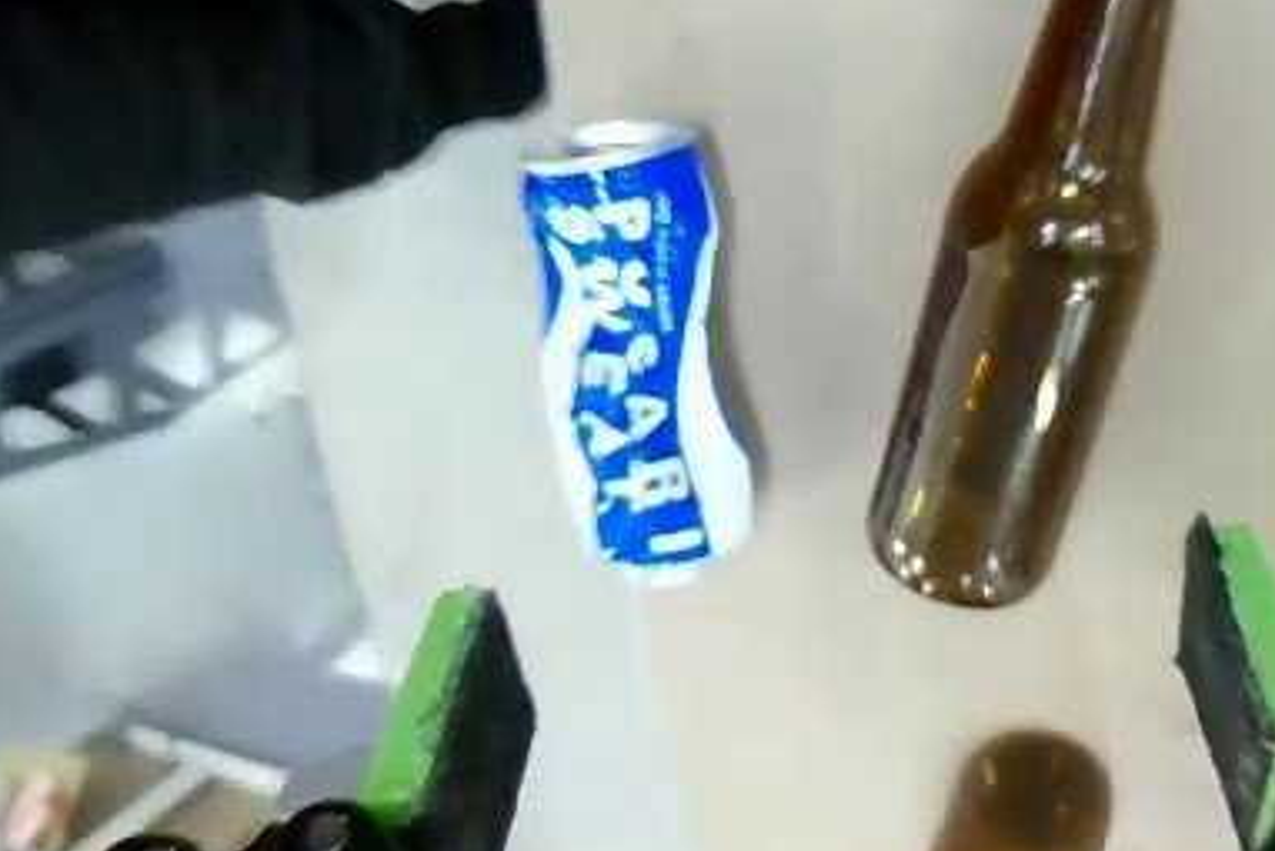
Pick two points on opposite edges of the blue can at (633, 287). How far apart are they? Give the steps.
Actual size ≈ 13.9 cm
Edges: (611, 120), (673, 583)
Size in pixels = √((673 − 611)² + (583 − 120)²) = 467 px
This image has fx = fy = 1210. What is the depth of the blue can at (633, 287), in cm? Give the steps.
Distance = focal length × actual size / size in pixels = 1210 × 13.9 / 467 = 36.0 cm
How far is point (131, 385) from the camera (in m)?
1.787
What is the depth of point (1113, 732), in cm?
36.0
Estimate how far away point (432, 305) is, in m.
1.537
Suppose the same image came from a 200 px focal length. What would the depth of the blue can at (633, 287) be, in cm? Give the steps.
Distance = focal length × actual size / size in pixels = 200 × 13.9 / 467 = 6.0 cm
